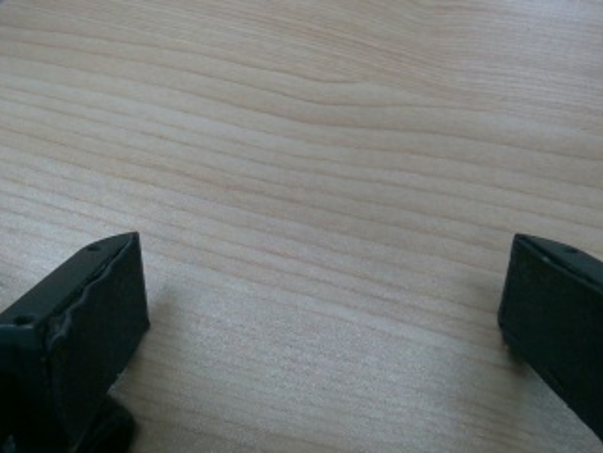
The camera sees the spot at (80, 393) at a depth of 6.1 cm.
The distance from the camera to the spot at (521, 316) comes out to 8.1 cm.
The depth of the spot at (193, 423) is 8.6 cm.
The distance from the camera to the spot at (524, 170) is 11.9 cm.
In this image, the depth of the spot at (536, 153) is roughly 12.2 cm.
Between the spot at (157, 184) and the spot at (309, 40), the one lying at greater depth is the spot at (309, 40).
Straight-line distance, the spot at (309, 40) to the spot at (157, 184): 7.5 cm.
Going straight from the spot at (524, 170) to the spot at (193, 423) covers 10.9 cm.
